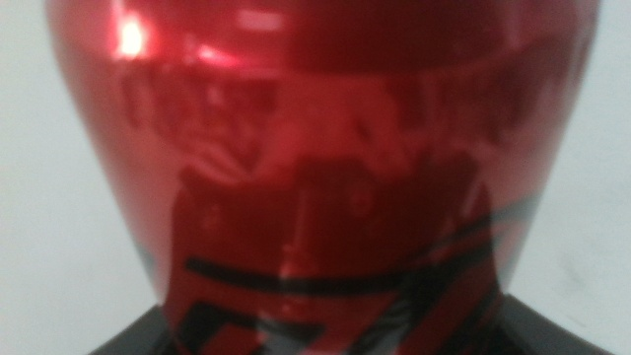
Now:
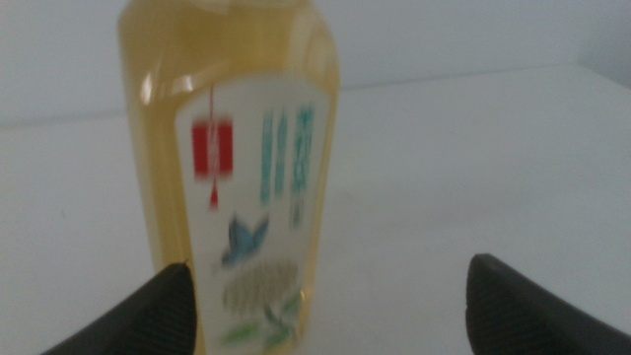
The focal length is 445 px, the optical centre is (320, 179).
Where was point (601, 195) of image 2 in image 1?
out of view
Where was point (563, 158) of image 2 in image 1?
out of view
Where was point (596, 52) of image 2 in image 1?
out of view
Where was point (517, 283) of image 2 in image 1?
on the gripper
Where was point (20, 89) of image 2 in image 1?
out of view
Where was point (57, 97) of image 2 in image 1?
out of view
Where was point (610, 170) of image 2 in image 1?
out of view
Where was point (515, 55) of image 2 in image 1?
out of view
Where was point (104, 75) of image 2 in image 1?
out of view
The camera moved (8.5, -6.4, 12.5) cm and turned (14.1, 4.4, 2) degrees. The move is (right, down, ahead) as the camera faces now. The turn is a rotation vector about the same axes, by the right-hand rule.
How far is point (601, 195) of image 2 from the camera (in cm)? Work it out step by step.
In image 1: out of view, so can't triangulate
Depth by eye ≈ 31.3 cm
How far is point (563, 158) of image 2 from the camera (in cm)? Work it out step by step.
In image 1: out of view, so can't triangulate
Depth by eye ≈ 34.8 cm
